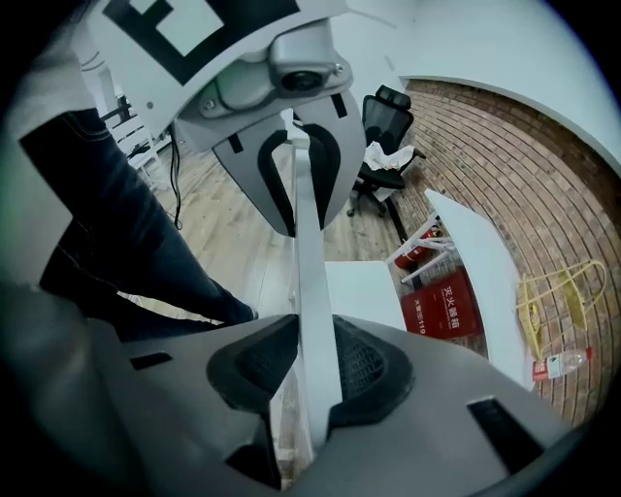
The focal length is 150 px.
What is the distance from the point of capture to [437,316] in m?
0.616

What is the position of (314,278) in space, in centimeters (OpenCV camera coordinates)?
(0.1, 2.1, 9.8)

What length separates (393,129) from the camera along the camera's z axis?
1.039 metres

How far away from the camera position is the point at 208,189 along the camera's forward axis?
3.783 ft

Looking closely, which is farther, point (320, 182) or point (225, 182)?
point (225, 182)

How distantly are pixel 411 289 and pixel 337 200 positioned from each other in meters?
1.211

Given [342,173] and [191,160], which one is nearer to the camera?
[342,173]

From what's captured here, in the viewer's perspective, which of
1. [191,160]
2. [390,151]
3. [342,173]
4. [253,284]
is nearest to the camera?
[342,173]

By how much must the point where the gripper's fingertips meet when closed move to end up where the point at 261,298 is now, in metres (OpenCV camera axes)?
(-0.297, 0.246, 0.699)

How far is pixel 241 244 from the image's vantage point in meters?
0.952

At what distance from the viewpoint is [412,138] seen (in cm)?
111.7

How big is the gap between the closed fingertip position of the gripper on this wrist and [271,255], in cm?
89.6

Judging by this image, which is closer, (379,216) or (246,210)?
(246,210)

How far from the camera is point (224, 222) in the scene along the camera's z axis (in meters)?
1.010

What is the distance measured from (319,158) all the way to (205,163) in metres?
1.993

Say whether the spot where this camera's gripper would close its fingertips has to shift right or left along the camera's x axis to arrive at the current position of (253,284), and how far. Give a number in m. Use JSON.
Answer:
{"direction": "left", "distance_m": 0.354}

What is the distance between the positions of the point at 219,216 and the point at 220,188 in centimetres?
37.2

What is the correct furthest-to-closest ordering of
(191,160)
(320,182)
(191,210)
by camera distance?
1. (191,160)
2. (191,210)
3. (320,182)

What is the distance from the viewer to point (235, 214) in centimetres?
107.3

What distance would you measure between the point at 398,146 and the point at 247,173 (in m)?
1.628

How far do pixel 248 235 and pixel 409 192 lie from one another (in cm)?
145.5

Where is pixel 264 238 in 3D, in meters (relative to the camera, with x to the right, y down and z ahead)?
(-0.350, -0.065, 1.013)

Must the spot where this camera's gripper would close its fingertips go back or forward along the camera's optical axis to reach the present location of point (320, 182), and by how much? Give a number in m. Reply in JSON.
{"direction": "forward", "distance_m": 0.021}

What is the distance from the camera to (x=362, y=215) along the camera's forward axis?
1.361 metres

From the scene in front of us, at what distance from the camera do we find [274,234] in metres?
1.049

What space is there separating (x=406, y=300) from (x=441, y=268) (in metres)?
0.332

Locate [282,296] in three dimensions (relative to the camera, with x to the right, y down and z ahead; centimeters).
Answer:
(-18.3, 29.4, 84.3)
